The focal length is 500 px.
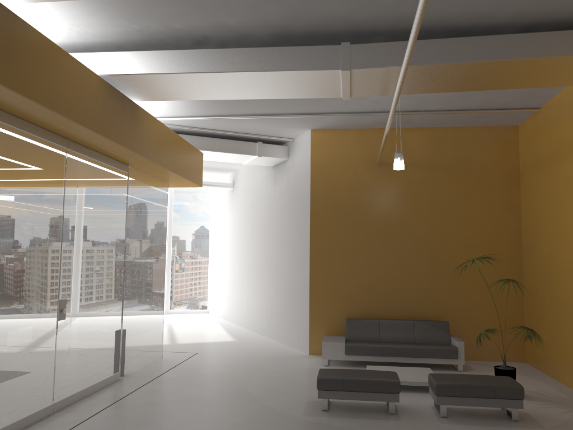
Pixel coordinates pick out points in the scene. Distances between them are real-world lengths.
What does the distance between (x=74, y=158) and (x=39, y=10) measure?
1.74 m

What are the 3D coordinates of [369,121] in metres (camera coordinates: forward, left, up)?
(9.48, -1.58, 1.79)

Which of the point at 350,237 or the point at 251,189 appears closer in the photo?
the point at 350,237

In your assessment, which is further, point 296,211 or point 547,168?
point 296,211

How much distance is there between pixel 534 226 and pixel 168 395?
6.73 meters

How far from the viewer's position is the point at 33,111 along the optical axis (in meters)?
4.98

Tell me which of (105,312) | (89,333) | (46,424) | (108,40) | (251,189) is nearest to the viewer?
(46,424)

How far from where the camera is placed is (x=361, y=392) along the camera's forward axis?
6015 millimetres

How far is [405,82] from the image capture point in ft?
20.1

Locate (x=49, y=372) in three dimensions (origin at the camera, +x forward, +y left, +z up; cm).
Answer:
(577, 276, -183)

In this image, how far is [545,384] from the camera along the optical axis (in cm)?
758

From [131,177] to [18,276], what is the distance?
2981 millimetres

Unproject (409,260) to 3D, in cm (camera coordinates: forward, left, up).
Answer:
(965, -239, -88)

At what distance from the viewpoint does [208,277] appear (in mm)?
17232

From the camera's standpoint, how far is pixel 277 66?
5.78 meters

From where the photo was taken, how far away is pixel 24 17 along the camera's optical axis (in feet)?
18.3

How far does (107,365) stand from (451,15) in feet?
21.0

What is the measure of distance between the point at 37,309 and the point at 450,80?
552 centimetres

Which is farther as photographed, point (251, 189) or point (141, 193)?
point (251, 189)

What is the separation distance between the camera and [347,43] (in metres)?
5.68

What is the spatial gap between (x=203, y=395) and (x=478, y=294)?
5.57 meters

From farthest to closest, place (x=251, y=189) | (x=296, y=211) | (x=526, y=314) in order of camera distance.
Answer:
(x=251, y=189) → (x=296, y=211) → (x=526, y=314)

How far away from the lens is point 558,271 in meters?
7.79
